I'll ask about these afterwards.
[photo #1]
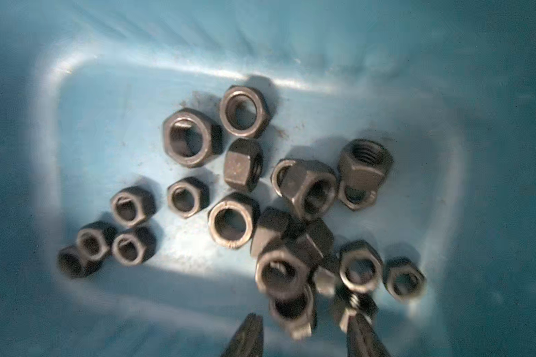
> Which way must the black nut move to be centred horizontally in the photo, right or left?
right
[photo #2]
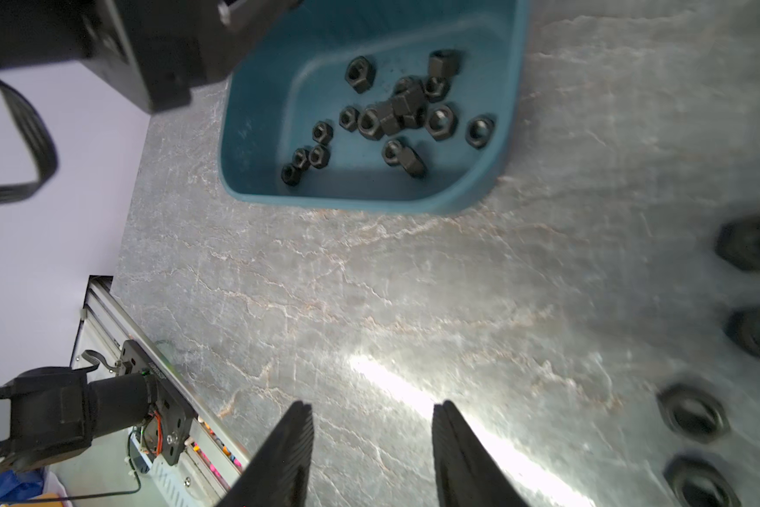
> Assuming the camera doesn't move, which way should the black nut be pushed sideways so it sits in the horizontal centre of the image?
left
